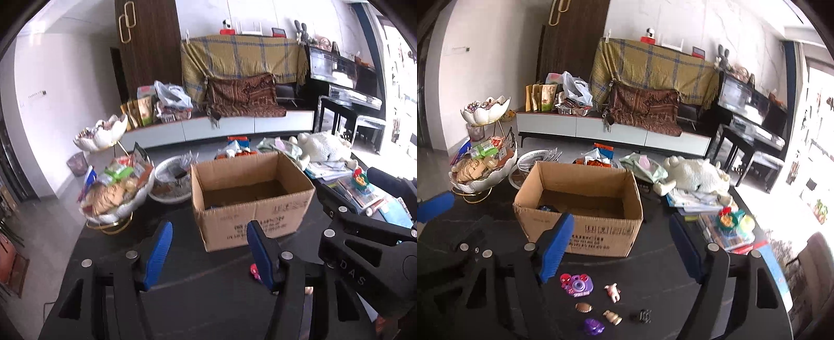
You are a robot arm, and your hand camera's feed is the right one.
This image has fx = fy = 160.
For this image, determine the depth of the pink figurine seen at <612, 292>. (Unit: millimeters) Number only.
251
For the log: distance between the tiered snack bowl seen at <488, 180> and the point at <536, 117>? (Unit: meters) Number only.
1.208
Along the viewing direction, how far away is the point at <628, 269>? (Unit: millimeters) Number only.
314
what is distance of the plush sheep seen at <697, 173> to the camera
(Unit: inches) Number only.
19.8
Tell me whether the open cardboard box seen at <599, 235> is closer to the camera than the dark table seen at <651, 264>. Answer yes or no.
yes
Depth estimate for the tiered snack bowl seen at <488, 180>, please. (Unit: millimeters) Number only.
323
